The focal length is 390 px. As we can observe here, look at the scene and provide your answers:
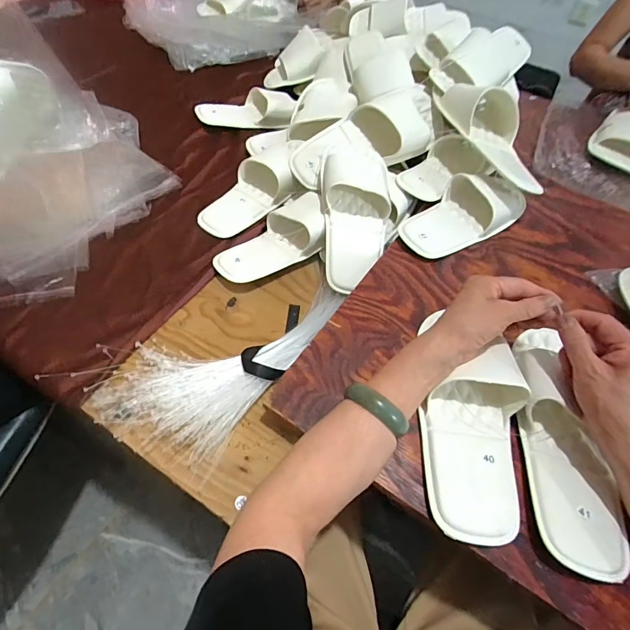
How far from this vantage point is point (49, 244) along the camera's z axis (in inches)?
22.15

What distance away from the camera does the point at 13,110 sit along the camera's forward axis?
467 millimetres

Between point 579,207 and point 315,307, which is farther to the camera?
point 579,207

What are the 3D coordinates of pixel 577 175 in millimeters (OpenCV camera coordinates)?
(443, -235, 657)

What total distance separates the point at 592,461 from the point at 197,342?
1.465ft

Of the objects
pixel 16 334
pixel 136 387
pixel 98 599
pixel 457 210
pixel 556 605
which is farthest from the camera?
pixel 98 599

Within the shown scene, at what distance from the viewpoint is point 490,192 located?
21.54 inches

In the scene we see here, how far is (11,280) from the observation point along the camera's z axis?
1.710ft

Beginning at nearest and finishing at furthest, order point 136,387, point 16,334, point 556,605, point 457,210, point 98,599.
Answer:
1. point 556,605
2. point 136,387
3. point 16,334
4. point 457,210
5. point 98,599

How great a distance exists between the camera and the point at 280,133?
72.8 centimetres

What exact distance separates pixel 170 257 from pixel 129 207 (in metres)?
0.12

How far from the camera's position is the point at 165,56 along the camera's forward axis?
35.87 inches

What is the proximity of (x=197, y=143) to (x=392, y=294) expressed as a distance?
497 millimetres

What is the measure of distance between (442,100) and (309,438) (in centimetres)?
57.7

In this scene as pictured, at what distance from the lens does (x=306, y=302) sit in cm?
53.8

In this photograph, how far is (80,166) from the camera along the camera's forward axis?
64.8cm

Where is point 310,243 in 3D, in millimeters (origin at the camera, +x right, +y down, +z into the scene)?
(-6, -100, 540)

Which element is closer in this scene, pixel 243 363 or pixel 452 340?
pixel 452 340

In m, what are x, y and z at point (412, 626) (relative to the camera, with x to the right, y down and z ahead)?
(0.117, 0.374, 0.466)

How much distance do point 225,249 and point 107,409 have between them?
278 millimetres

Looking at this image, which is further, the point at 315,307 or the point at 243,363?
the point at 315,307

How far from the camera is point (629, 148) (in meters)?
0.69

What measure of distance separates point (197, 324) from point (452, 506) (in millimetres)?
358
